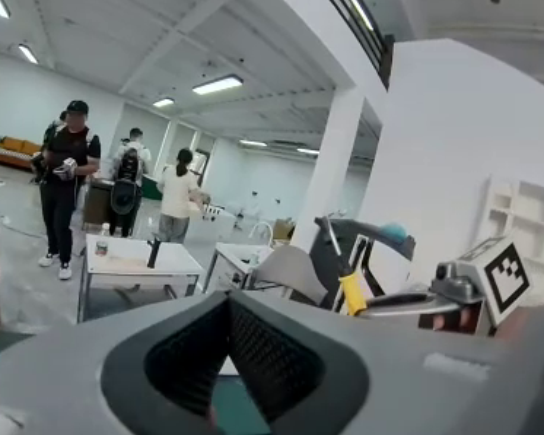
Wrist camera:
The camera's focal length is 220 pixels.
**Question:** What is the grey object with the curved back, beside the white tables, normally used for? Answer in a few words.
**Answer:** Sitting on

**Question:** For this image, determine the depth of the point at (320, 129).
**Answer:** That's 4.09 metres.

**Question:** I need the actual distance from the yellow handle near (353, 291) to the point at (404, 196), not the on-screen one.
**Answer:** 2.64 metres or so.

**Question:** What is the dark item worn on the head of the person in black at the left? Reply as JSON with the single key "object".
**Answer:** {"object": "cap"}

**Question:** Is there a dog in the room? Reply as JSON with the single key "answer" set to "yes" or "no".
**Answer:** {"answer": "no"}

